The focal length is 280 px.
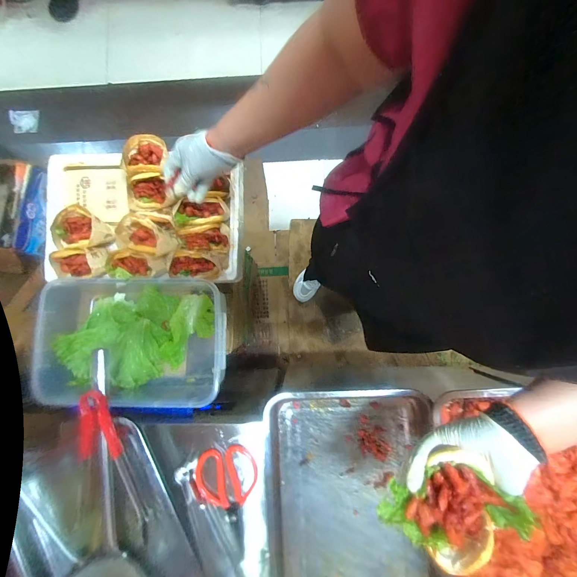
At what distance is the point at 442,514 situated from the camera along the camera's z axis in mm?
294

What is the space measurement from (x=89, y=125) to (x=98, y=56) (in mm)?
371

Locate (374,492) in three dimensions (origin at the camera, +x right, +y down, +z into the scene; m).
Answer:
(0.156, 0.372, 0.515)

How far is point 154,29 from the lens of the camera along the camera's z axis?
1456mm

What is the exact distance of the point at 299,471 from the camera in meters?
0.521

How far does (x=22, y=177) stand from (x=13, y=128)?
1.252ft

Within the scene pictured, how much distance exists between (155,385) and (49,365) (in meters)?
0.215

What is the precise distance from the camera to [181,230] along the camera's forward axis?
1.928 feet

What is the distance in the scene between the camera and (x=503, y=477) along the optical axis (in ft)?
1.012

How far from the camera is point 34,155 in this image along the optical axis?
1433 millimetres

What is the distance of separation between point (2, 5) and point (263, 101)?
2152 millimetres

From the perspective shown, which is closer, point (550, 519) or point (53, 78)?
point (550, 519)

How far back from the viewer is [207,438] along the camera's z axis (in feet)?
1.769

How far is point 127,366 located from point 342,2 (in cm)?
73.7

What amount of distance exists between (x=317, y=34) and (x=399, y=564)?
0.832 metres

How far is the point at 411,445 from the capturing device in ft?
1.665

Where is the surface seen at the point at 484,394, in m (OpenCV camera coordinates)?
(0.316, 0.170, 0.456)

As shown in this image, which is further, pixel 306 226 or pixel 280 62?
pixel 306 226

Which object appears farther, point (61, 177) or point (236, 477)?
point (61, 177)

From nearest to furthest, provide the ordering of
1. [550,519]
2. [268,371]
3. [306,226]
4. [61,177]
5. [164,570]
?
[550,519] < [164,570] < [61,177] < [268,371] < [306,226]

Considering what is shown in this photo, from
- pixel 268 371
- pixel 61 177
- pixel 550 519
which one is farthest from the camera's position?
pixel 268 371

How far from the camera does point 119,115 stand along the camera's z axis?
1.489m

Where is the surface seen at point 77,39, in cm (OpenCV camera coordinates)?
(-105.8, -124.8, 141.6)
